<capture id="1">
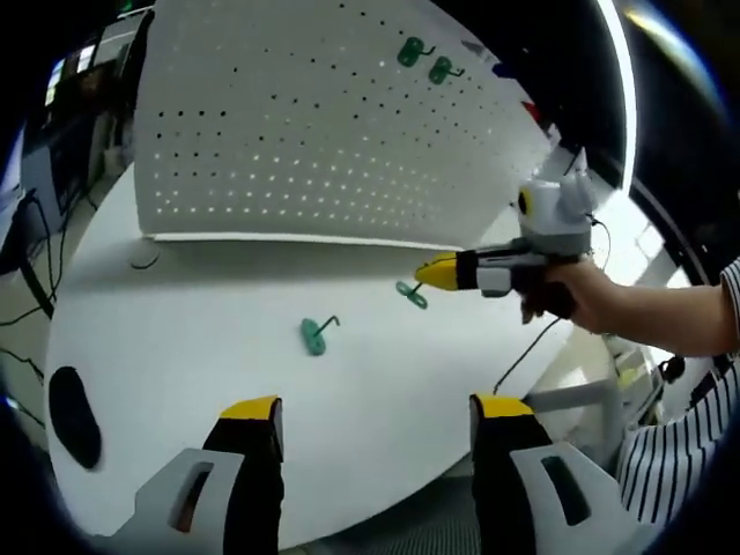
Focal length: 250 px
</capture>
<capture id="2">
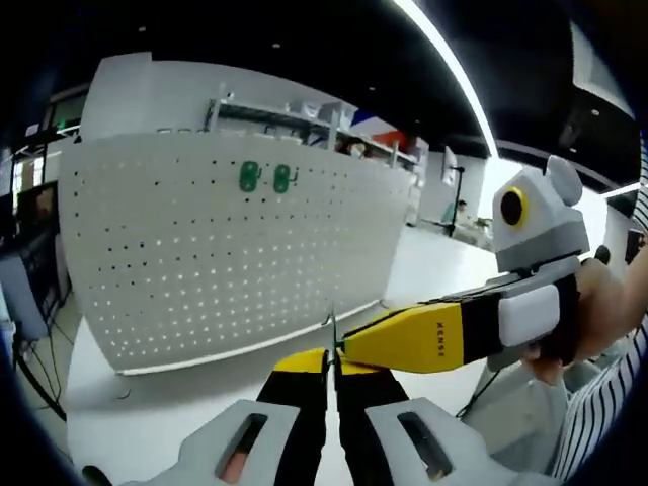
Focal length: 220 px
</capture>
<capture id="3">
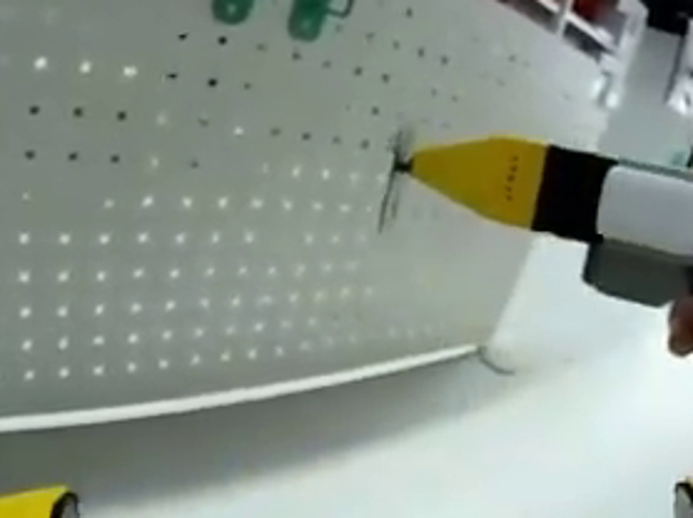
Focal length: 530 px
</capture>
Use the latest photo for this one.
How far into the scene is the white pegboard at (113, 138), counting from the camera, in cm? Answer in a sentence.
That's 27.9cm.

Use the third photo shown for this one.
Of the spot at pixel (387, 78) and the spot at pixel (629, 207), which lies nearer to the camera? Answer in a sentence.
That's the spot at pixel (629, 207).

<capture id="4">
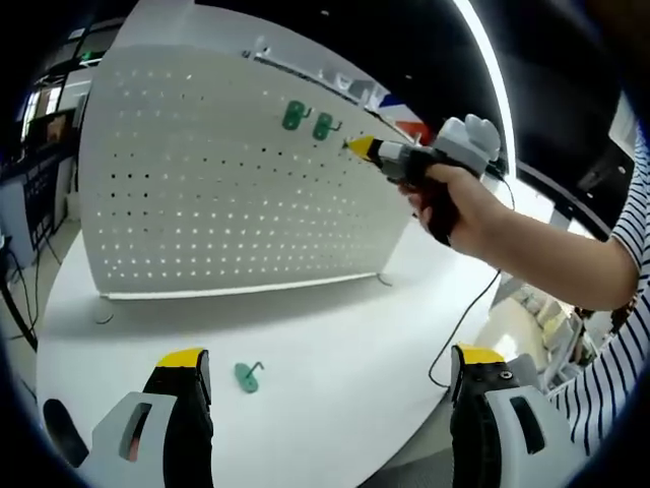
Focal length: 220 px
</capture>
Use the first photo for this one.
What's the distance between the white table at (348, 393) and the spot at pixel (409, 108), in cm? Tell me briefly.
35.8cm

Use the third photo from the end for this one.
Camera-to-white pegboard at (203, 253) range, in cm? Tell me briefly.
26.5cm, roughly.

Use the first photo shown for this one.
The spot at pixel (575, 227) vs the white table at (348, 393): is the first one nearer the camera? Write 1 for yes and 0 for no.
1

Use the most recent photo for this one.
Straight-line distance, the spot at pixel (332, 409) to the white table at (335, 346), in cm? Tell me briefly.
Somewhere around 12.3cm.

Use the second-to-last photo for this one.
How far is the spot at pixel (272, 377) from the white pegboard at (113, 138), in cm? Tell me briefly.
Best guess: 25.3cm.

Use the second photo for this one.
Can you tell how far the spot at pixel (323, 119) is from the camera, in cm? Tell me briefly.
Somewhere near 253.7cm.

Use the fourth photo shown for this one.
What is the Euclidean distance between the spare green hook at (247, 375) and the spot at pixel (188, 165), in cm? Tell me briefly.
Looks like 28.3cm.

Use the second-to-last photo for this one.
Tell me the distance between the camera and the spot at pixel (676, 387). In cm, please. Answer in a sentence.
I'd say 68.1cm.

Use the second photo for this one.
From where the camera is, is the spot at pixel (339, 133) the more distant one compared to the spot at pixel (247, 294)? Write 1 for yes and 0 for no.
1

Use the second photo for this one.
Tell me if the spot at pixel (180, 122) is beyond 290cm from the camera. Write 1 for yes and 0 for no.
0

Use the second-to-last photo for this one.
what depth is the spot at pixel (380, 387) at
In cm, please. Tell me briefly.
Close to 51.7cm.

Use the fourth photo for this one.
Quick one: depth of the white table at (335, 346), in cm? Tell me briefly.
About 35.1cm.

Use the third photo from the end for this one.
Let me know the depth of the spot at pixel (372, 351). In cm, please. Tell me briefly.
7.8cm from the camera.

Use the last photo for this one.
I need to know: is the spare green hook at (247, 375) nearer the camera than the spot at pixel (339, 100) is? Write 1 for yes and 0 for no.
1

